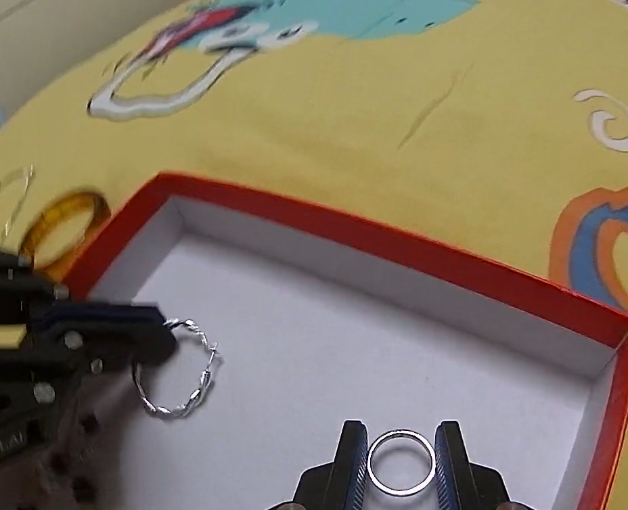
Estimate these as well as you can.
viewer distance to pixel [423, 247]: 5 inches.
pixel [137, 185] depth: 10 inches.
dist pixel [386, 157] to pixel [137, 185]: 6 inches.
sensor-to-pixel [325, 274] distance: 6 inches.
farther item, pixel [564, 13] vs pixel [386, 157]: Pixel [564, 13].
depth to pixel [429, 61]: 12 inches.
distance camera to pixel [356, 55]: 13 inches.
